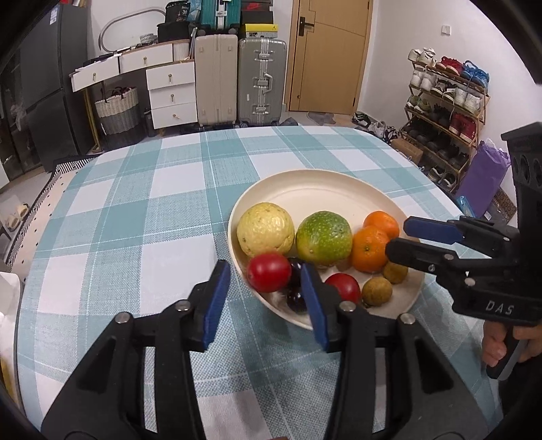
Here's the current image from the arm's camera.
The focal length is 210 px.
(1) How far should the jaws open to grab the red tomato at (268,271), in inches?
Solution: 1.2
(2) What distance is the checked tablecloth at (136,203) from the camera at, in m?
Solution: 0.229
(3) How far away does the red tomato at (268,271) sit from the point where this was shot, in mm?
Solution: 130
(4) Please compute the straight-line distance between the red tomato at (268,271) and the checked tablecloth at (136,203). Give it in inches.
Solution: 7.9
